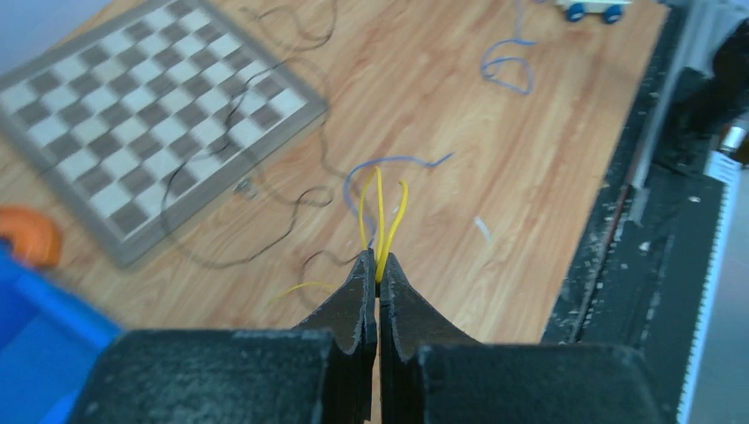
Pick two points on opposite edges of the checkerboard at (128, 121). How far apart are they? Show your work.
Real span ~ 28.3 cm
Edges: (49, 183), (243, 33)
Span in pixels = sqrt((243 - 49)**2 + (183 - 33)**2) = 245 px
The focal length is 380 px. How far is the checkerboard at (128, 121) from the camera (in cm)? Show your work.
Distance = focal length * real span / span in pixels = 380 * 28.3 / 245 = 43.9 cm
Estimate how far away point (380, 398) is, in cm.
8.1
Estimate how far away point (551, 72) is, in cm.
56.4
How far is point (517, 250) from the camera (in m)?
0.45
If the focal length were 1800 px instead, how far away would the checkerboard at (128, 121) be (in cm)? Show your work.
Distance = focal length * real span / span in pixels = 1800 * 28.3 / 245 = 207.9 cm
